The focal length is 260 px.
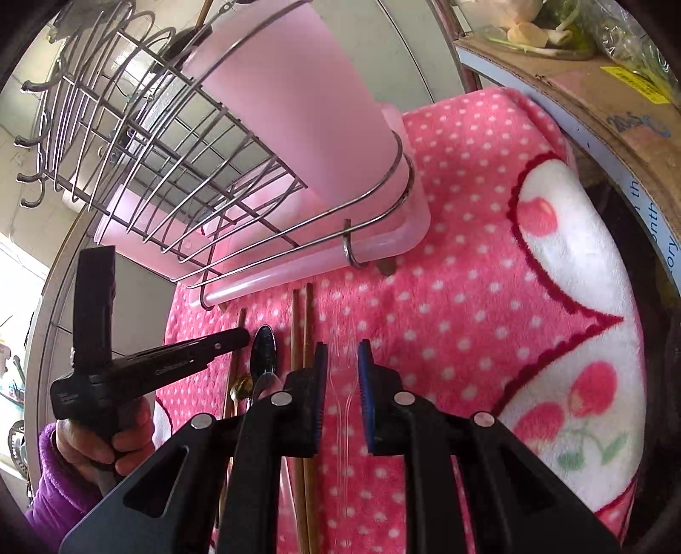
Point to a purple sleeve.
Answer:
[64, 469]

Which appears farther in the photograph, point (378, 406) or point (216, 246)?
point (216, 246)

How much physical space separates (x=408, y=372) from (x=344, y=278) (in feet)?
0.283

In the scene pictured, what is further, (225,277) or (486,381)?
(225,277)

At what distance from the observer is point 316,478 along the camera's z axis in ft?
0.458

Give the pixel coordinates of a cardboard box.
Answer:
[596,85]

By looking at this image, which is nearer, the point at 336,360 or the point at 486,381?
the point at 486,381

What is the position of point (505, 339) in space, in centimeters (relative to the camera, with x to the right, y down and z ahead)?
(8.8, 3.1, 11.9)

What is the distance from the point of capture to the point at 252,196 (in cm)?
27.1

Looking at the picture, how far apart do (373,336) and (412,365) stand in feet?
0.108

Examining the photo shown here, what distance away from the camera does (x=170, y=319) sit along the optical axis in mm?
327

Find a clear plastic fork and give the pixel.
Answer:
[345, 409]

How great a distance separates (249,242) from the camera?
0.761 ft

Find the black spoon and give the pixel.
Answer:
(264, 345)

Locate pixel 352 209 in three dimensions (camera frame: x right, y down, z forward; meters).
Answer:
(0.006, -0.042, 0.148)

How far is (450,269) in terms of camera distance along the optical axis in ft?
0.509

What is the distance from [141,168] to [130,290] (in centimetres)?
52.4

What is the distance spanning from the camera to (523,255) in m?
0.130

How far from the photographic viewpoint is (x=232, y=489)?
42mm

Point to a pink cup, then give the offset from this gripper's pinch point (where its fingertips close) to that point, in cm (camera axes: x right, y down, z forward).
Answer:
(298, 107), offset (-1.9, -10.7, -4.2)

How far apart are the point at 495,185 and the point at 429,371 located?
13.5 cm

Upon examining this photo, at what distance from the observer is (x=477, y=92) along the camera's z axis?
18.4 cm
